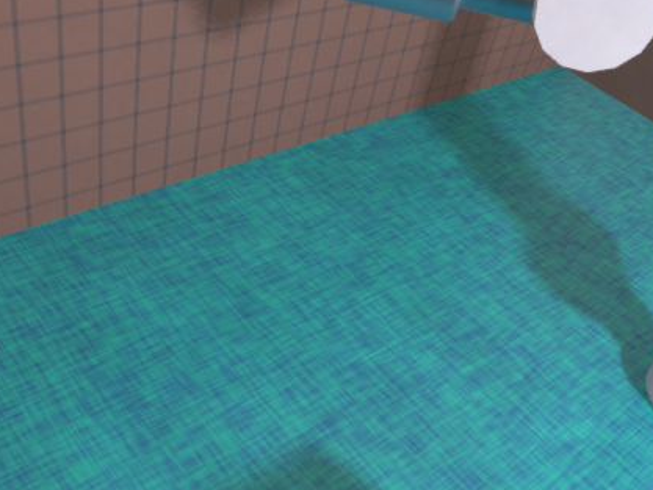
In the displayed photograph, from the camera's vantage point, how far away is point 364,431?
586mm

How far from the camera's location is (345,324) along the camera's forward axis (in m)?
0.665

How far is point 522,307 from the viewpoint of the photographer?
2.373ft

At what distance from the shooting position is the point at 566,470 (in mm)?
592

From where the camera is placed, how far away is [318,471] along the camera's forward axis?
552mm

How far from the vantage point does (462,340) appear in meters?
0.677

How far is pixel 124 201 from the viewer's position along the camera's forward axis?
0.734 m

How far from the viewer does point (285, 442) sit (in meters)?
0.566
